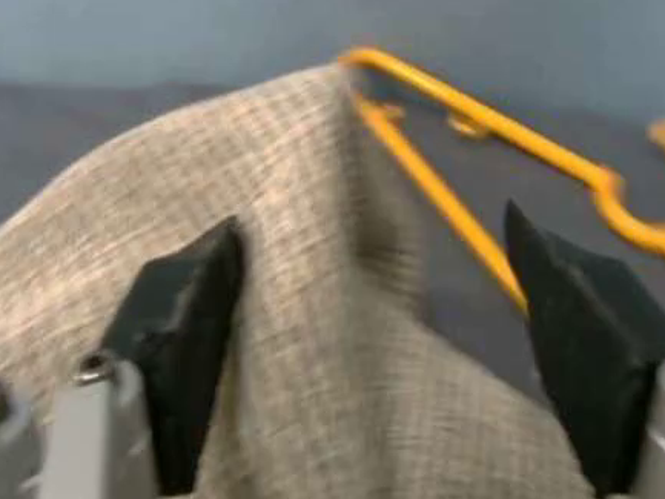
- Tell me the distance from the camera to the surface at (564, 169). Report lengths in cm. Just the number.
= 34.8
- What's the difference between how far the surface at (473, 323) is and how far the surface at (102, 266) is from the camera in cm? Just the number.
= 13.7
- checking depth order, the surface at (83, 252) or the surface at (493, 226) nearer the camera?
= surface at (83, 252)
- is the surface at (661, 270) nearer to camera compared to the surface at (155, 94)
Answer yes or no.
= Yes.
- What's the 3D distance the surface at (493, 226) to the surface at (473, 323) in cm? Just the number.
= 6.0
